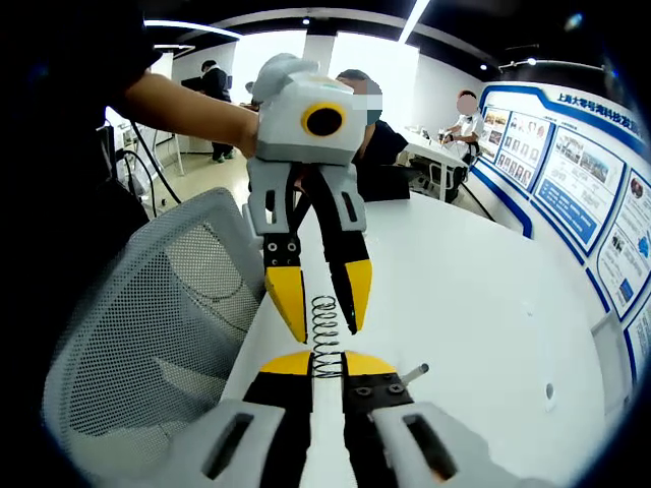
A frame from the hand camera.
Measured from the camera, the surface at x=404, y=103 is 325.8 centimetres away.
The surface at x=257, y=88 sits 10.9 centimetres from the camera.
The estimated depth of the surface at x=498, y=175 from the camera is 243.1 centimetres.
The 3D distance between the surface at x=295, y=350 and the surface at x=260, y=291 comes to 11.9 centimetres.
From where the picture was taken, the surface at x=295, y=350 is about 24.9 centimetres away.
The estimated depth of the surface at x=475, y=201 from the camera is 304.7 centimetres.
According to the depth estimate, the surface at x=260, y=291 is 32.6 centimetres from the camera.
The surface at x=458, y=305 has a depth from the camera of 34.3 centimetres.
